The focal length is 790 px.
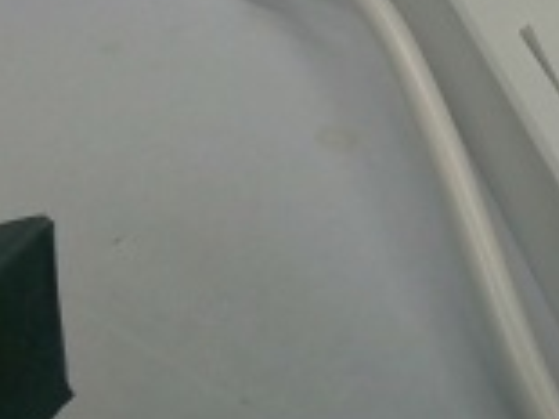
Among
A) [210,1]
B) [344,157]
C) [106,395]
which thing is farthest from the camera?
[210,1]

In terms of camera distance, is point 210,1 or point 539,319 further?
point 210,1

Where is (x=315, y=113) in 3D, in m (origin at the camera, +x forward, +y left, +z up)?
(0.177, -0.009, 0.022)

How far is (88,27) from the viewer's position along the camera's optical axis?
19.6 centimetres

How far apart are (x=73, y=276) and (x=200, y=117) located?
4.7 cm

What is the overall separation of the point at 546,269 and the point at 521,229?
0.010m

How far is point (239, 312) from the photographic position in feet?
0.480

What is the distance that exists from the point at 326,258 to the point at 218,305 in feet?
0.076

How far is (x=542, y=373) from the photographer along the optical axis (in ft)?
0.412

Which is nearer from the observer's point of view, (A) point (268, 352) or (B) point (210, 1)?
(A) point (268, 352)

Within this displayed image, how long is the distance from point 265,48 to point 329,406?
9.3cm

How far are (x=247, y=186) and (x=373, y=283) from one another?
0.035 metres

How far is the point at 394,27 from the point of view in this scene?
0.160 meters

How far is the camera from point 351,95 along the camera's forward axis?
18.1 cm

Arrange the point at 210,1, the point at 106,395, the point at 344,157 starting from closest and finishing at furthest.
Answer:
the point at 106,395 → the point at 344,157 → the point at 210,1

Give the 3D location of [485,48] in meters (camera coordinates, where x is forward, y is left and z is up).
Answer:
(0.154, -0.041, 0.032)

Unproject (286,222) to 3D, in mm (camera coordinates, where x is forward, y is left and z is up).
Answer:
(159, -2, -3)

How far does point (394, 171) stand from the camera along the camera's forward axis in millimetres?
167

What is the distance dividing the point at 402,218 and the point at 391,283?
0.016 m

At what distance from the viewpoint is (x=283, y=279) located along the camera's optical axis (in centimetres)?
15.1

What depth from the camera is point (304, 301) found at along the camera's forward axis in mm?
147

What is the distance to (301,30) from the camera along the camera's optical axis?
195 millimetres

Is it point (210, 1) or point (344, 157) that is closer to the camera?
point (344, 157)
